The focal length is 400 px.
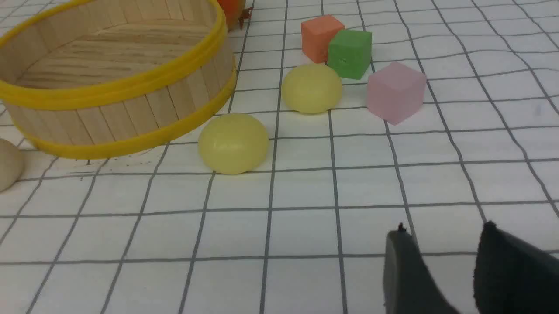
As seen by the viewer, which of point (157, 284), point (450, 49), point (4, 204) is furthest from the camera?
point (450, 49)

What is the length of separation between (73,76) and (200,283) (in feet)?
0.889

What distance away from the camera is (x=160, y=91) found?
317 mm

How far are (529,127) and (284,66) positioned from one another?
0.236 m

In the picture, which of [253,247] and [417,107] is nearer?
[253,247]

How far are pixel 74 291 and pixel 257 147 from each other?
0.155 m

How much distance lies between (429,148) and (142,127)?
234 millimetres

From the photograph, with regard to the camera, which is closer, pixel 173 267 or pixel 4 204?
pixel 173 267

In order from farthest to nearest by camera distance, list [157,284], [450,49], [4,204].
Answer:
1. [450,49]
2. [4,204]
3. [157,284]

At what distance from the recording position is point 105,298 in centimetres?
24.7

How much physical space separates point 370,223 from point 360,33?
0.208 meters

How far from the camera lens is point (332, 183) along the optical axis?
29.5 centimetres

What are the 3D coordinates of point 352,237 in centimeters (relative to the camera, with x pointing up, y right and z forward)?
(-4.8, 4.2, 25.8)

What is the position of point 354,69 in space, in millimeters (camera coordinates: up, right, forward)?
(93, 65, 388)

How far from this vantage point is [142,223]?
0.940 feet

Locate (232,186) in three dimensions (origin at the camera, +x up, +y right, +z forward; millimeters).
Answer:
(-17, -42, 304)

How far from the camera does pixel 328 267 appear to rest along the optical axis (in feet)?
0.803

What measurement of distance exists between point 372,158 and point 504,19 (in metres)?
0.281

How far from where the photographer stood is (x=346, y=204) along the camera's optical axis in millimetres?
279

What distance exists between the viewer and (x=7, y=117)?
1.347ft

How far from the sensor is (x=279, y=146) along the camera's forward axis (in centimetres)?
33.2

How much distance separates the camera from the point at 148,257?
26.5cm

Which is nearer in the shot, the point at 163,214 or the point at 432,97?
the point at 163,214
